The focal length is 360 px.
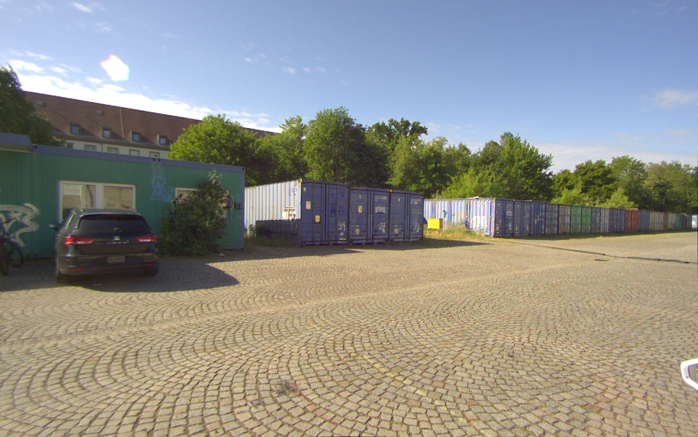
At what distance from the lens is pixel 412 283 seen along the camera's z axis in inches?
312

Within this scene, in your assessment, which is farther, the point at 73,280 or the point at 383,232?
the point at 383,232

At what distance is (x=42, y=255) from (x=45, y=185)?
1827mm

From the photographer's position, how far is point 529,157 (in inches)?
2474

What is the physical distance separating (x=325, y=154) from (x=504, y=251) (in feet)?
116

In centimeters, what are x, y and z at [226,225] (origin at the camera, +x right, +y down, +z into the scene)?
(-460, 15, 1316)

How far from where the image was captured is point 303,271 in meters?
8.65

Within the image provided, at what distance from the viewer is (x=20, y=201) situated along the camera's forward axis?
9.52 m

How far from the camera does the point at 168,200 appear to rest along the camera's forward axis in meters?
11.7

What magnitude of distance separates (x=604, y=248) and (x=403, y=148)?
3588cm

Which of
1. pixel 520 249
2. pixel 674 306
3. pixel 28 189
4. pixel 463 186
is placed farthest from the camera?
pixel 463 186

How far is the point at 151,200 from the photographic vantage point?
11541 millimetres

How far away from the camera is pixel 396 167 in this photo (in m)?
50.5

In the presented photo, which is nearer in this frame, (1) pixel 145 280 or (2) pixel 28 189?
(1) pixel 145 280

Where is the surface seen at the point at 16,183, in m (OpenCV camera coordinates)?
(-8.85, -0.95, 9.46)

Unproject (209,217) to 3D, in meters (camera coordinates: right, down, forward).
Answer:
(-4.41, -0.11, 11.11)

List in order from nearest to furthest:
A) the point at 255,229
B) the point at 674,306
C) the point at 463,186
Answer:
the point at 674,306 → the point at 255,229 → the point at 463,186

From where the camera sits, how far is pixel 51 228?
999cm

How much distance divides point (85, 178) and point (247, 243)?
544 centimetres

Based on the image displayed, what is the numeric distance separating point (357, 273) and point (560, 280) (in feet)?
15.6

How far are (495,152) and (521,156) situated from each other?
7.53m

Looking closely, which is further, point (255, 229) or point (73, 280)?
point (255, 229)

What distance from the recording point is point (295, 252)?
11715 mm
